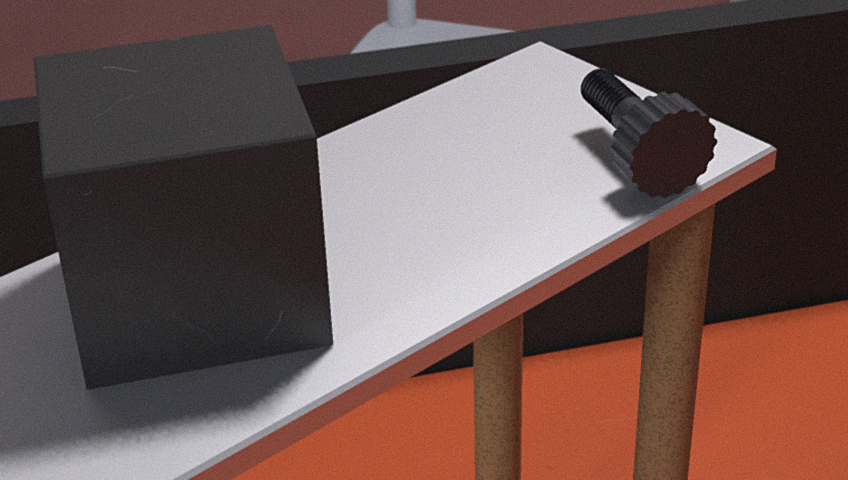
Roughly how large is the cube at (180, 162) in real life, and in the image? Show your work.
Physical size ≈ 7.2 cm
Edges: (158, 40), (217, 365)
Size in the image = √((217 - 158)² + (365 - 40)²) = 330 px
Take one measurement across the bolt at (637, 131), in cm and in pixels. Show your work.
Physical size ≈ 2.2 cm
Edges: (612, 160), (673, 93)
Size in the image = √((673 - 612)² + (160 - 93)²) = 91 px
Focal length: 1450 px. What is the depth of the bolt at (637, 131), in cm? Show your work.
Depth = focal length · physical size / size in the image = 1450 · 2.2 / 91 = 35.1 cm
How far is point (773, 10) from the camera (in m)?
0.571
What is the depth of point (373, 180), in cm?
36.3
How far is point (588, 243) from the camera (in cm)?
33.7
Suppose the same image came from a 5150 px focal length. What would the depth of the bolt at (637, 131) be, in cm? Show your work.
Depth = focal length · physical size / size in the image = 5150 · 2.2 / 91 = 124.5 cm
